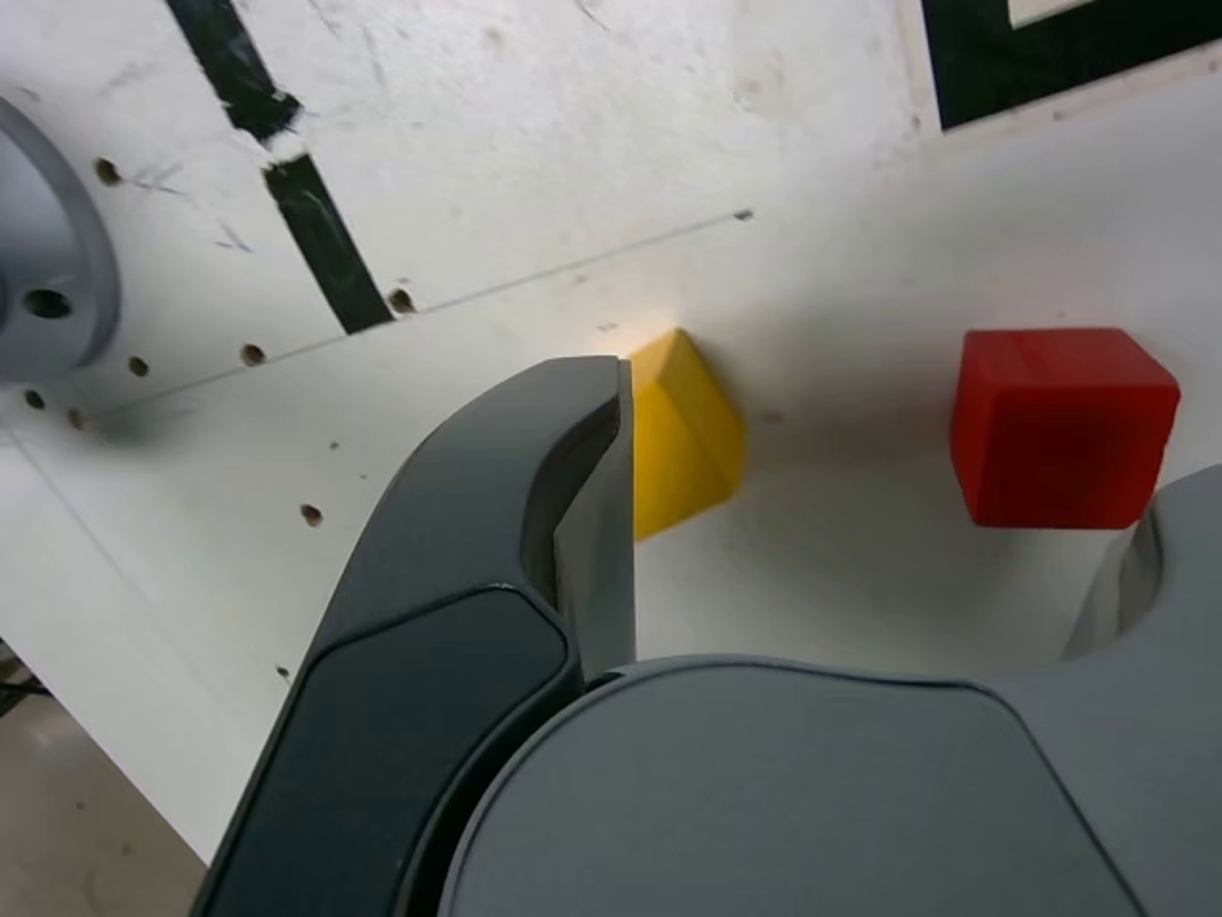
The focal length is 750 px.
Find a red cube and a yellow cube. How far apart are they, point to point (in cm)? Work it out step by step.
Red cube: at (1060, 423), depth ≈ 17.6 cm
Yellow cube: at (686, 434), depth ≈ 19.9 cm
Difference across the image ≈ 8.7 cm
Depth difference = 19.9 − 17.6 = 2.3 cm
Straight-line distance = √(difference across the image² + depth difference²) = √(8.7² + 2.3²) = 9.0 cm
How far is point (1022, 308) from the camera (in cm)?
20.0
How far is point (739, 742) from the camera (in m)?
0.059
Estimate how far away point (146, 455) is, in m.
0.300
